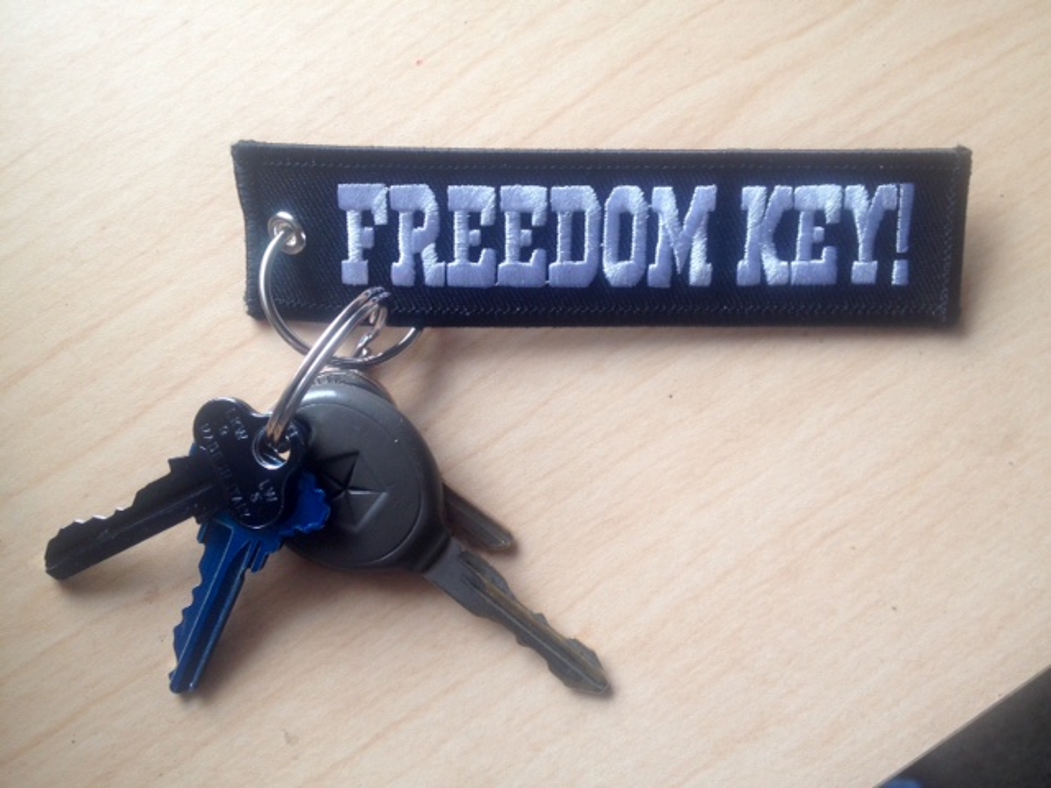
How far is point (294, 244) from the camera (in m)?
0.19
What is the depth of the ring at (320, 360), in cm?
18.2
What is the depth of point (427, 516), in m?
0.19
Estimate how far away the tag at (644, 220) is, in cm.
19.2
